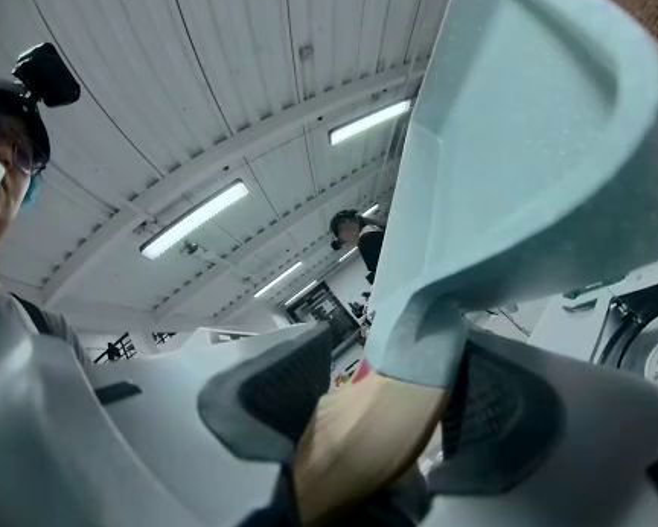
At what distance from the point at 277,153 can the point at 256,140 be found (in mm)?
580

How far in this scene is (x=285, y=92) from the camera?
72.57 inches

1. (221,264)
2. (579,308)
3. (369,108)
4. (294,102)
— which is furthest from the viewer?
(221,264)

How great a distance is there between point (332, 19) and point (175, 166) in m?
1.93

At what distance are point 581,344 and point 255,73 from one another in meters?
2.39

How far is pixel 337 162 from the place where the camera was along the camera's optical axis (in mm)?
3430

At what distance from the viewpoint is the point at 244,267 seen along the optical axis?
4.32 meters

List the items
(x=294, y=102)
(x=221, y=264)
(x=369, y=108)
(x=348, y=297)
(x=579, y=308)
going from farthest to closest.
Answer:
(x=348, y=297), (x=221, y=264), (x=369, y=108), (x=294, y=102), (x=579, y=308)

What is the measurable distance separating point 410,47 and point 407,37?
0.19 m

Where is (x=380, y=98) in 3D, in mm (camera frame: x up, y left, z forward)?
(2238, -613, 2560)

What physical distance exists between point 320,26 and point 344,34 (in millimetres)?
301

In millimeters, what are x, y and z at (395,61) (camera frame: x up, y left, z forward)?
(2480, -710, 2077)

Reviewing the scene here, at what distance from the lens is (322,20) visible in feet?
4.29

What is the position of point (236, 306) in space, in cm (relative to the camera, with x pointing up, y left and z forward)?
(-96.8, 201.0, 511.2)

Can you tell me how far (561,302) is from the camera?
35.7cm

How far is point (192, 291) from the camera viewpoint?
12.207 ft

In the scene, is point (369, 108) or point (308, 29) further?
point (369, 108)

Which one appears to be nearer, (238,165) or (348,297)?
(238,165)

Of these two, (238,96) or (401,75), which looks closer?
(238,96)

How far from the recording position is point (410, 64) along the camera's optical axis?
6.612ft

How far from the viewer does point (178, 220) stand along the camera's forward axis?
79.74 inches

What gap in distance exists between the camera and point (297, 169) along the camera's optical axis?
3034 millimetres

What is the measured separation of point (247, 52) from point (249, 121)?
2.187 ft
